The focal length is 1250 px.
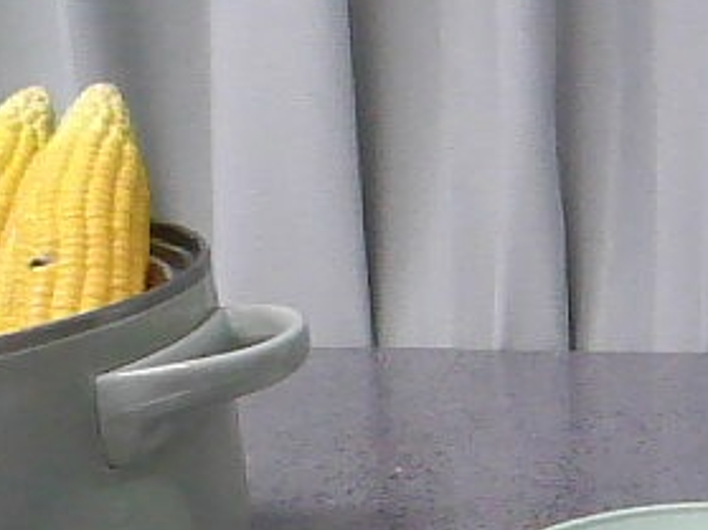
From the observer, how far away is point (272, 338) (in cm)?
37.1

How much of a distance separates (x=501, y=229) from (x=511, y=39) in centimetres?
11.2

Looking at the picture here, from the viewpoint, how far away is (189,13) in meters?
0.782

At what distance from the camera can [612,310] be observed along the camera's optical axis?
75.5cm

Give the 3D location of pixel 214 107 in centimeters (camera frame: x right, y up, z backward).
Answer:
(-8.2, 9.3, -77.8)

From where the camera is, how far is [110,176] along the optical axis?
424 millimetres

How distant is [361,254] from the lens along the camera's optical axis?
77.5cm

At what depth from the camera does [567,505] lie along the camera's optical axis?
52.2 cm

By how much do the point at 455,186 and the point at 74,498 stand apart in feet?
1.562

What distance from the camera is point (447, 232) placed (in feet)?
2.535

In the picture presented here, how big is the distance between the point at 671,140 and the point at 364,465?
28.1 cm

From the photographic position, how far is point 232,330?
37.7cm

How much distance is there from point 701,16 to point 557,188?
127 millimetres

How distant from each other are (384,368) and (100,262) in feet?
1.181

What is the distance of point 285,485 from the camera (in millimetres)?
568

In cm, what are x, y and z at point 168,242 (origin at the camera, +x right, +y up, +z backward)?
(-6.1, 0.7, -43.4)

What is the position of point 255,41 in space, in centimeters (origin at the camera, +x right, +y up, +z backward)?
(-5.6, 13.0, -75.9)
